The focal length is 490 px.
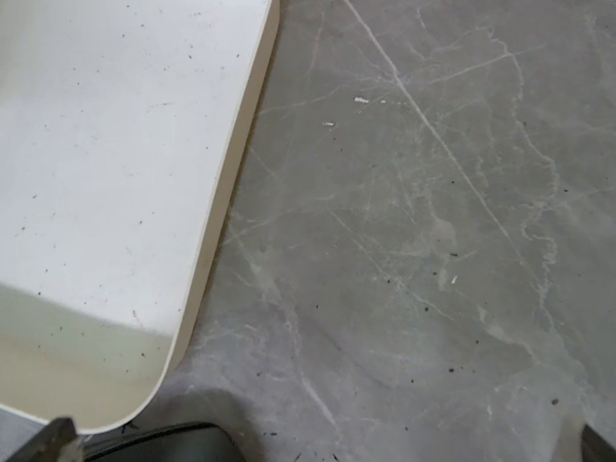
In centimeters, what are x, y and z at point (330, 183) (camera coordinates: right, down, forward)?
(1.0, -2.0, 21.2)

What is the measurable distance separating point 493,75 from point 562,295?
0.296 ft

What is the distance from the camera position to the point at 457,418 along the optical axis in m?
0.20

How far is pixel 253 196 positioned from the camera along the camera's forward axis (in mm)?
213

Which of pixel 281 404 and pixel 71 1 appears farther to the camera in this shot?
pixel 71 1

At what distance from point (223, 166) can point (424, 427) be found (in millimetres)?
122

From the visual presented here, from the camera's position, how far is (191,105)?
0.22 m

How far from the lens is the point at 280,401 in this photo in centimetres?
20.6

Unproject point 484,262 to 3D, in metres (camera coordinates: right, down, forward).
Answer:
(0.072, 0.011, 0.206)

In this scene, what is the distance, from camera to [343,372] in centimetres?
20.5

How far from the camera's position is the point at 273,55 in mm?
219

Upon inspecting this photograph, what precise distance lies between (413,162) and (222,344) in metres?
0.11

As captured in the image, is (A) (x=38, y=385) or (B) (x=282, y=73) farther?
(B) (x=282, y=73)

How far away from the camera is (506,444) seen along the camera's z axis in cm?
20.0

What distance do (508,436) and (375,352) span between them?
0.186ft

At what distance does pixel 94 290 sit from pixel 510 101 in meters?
0.19

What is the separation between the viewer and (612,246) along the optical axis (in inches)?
8.06

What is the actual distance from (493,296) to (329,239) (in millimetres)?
69

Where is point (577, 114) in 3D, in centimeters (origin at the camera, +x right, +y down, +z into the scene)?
(11.6, -4.7, 21.0)

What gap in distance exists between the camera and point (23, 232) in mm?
216
